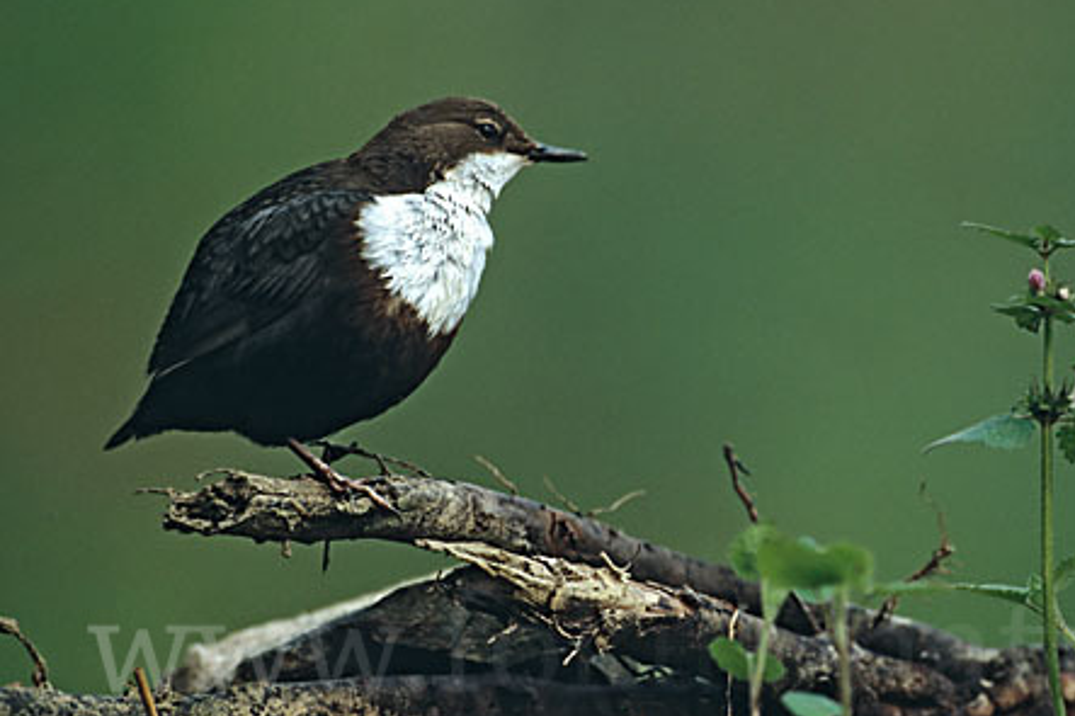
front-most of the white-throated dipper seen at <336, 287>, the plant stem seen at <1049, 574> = the plant stem
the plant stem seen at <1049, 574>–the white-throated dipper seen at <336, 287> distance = 28.0 centimetres
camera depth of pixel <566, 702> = 73.3 centimetres
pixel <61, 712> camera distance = 65.1 centimetres
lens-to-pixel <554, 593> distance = 70.3 centimetres
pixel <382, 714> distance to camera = 70.4 centimetres
